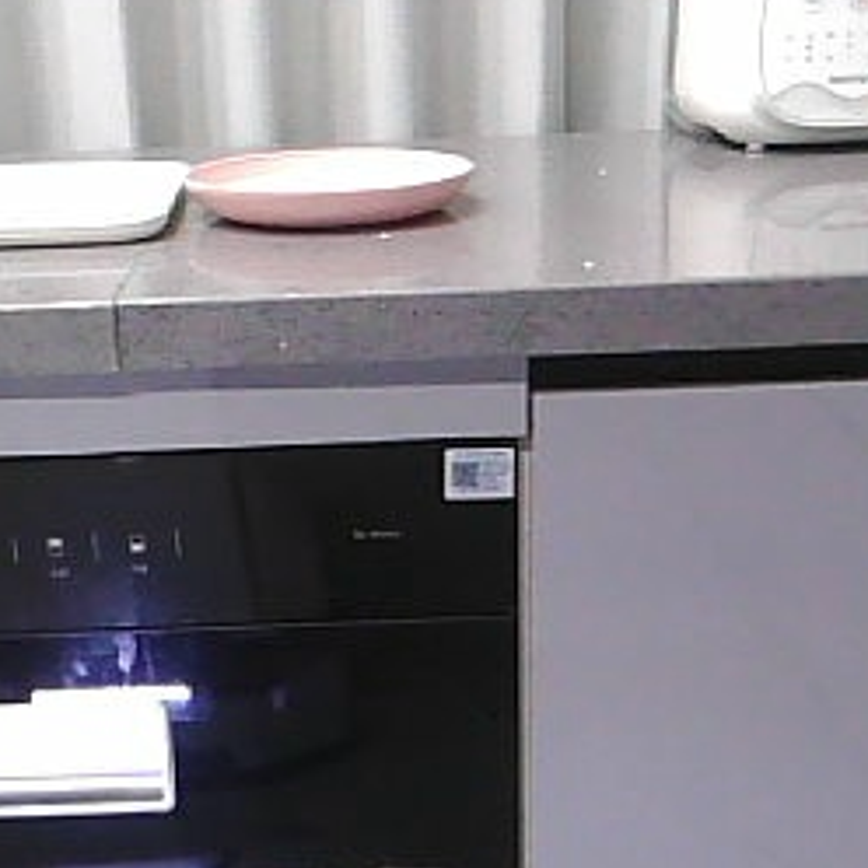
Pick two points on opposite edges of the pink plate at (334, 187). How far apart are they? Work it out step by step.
True size ≈ 17.7 cm
Endpoints: (187, 187), (460, 187)
Apparent size = 460 - 187 = 273 px
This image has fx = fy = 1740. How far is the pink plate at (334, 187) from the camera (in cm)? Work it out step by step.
Depth = focal length · true size / apparent size = 1740 · 17.7 / 273 = 112.8 cm
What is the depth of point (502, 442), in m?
0.98
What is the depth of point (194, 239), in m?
1.09
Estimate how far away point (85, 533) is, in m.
1.00
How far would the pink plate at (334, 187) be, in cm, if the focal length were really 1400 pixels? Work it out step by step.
Depth = focal length · true size / apparent size = 1400 · 17.7 / 273 = 90.8 cm
